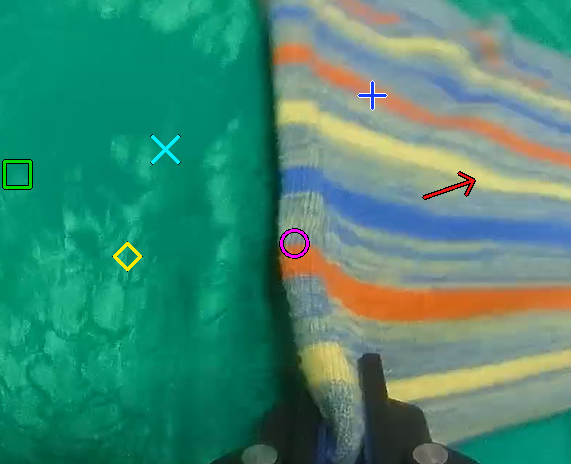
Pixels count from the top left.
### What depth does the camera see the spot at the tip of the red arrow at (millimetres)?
165 mm

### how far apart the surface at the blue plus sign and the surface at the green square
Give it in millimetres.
140 mm

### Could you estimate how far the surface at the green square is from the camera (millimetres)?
135 mm

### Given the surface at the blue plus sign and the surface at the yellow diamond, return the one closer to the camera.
The surface at the yellow diamond

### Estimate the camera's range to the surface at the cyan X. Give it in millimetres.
157 mm

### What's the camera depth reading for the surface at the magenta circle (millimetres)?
130 mm

